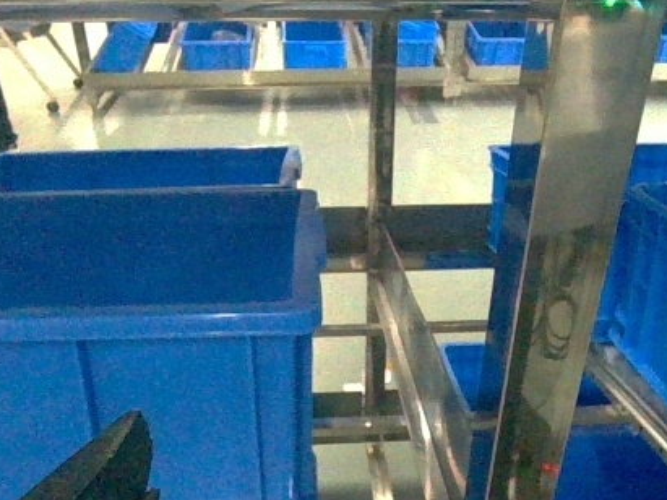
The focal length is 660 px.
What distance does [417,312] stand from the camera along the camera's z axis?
0.74 metres

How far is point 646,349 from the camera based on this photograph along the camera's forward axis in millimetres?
600

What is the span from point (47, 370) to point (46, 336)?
3.5 centimetres

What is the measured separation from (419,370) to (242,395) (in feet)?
1.04

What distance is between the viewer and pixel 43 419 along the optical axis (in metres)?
0.41

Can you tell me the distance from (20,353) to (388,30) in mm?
723

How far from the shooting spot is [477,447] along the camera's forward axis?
359 mm

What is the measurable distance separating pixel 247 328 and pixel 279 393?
0.196ft

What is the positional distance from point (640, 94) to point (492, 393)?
0.533 feet

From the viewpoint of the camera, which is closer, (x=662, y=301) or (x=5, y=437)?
(x=5, y=437)

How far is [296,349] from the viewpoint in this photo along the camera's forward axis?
405 millimetres

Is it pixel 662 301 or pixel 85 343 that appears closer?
pixel 85 343

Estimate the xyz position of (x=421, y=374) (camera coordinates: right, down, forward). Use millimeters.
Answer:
(91, 129, 673)

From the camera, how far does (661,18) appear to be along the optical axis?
9.17 inches

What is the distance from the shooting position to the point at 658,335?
578 millimetres

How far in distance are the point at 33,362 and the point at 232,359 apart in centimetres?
11.4

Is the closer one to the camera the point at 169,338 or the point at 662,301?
the point at 169,338

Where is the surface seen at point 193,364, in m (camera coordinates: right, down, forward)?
(-0.082, 0.068, 0.392)

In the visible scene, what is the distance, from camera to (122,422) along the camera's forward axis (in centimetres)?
9.4

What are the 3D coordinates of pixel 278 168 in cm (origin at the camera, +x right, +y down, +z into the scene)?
(-8.0, -12.1, 98.3)

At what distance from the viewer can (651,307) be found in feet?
1.92
